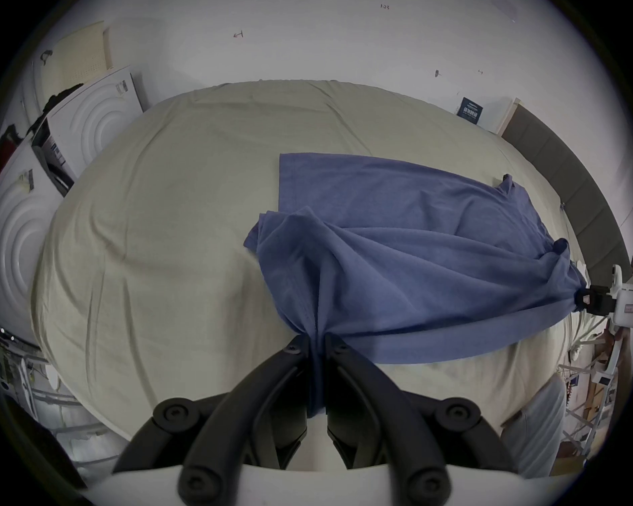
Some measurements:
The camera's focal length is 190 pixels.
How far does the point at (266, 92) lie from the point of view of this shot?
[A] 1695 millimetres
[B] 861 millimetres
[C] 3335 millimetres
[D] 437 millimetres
D
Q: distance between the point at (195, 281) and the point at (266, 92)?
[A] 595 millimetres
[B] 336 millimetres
A
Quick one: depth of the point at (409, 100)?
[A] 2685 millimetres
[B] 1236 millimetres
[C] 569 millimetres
C
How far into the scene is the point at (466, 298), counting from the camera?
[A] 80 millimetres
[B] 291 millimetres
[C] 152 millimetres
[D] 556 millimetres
C
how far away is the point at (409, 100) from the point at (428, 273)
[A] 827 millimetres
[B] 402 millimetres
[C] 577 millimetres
A
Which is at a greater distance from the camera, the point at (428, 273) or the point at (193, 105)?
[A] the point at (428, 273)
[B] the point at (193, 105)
B
